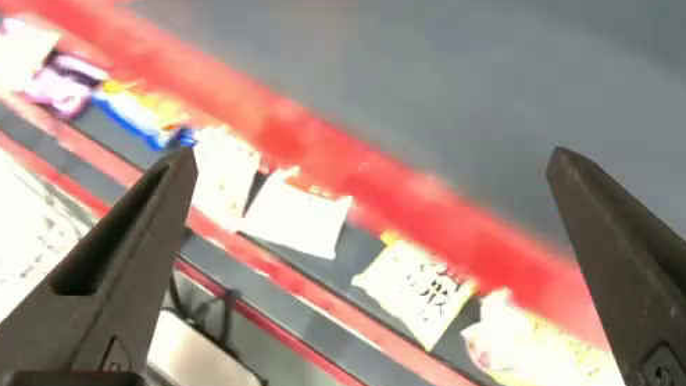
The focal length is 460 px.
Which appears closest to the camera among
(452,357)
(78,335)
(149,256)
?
(78,335)

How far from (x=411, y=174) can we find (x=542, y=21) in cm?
13.6

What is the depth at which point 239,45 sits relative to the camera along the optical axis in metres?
0.258

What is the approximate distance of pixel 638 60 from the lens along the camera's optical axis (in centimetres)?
26.3

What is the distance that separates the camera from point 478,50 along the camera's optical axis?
263 mm

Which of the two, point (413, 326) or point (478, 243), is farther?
point (413, 326)

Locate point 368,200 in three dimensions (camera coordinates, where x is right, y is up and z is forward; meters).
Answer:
(0.014, -0.004, 0.242)

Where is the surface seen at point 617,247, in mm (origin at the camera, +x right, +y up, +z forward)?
(55, -11, 93)

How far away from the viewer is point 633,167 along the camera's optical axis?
23.2 cm

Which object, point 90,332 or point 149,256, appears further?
point 149,256

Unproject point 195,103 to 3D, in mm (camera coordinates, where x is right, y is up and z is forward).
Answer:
(-87, 53, 268)

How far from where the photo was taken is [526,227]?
216 mm

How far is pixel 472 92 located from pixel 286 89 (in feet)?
0.332

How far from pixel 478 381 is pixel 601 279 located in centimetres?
53.9

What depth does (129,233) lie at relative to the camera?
0.089 metres

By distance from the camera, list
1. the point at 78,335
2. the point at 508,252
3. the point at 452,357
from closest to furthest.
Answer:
the point at 78,335, the point at 508,252, the point at 452,357

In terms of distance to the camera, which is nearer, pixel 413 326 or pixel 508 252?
pixel 508 252

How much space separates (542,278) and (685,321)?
0.149 m

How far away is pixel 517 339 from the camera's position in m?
0.495

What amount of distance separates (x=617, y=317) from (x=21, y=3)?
0.371 m

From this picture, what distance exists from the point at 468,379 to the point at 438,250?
0.410 metres

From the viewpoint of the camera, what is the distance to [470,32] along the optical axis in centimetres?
26.9

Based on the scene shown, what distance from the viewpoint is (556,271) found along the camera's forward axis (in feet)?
0.693
